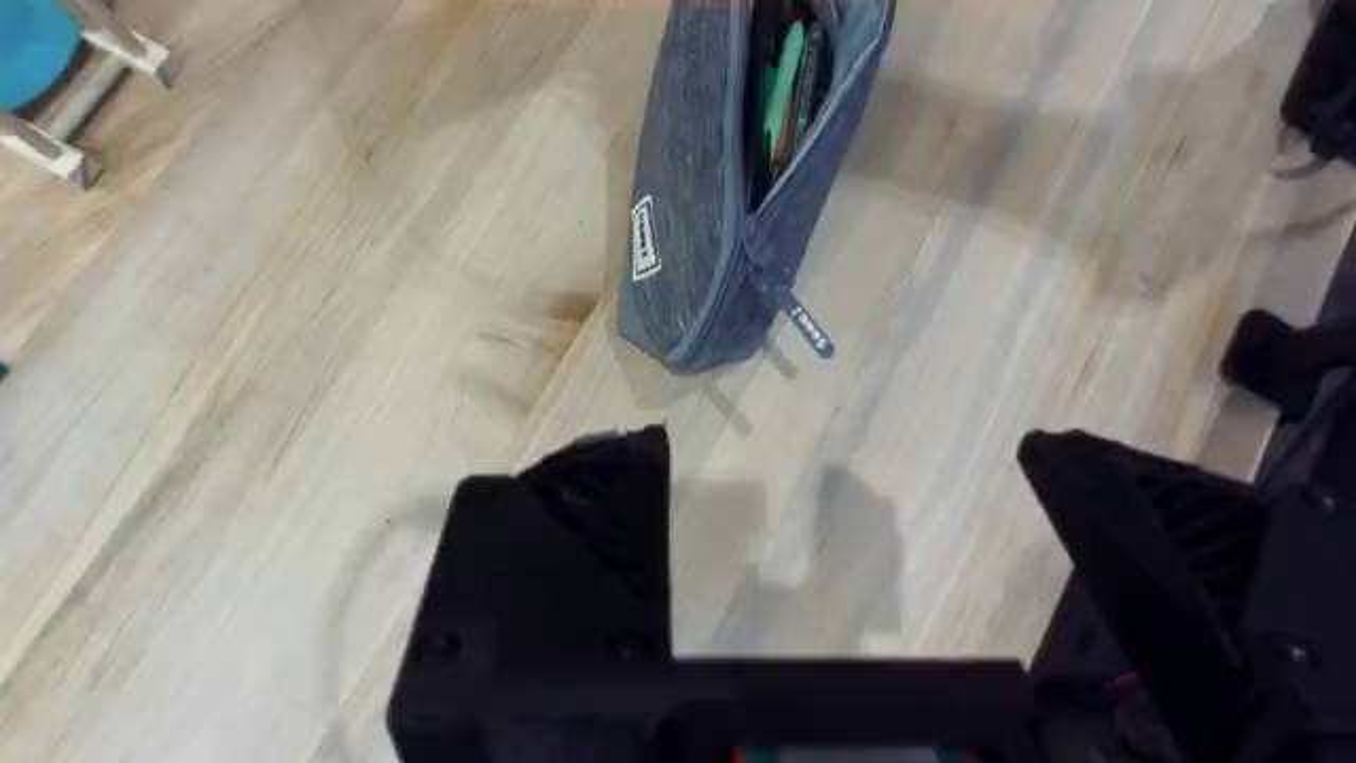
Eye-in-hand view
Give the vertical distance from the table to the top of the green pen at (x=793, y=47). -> Its top is 0.038 m up.
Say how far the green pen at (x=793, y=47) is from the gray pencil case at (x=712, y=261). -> Estimated: 0.155 m.
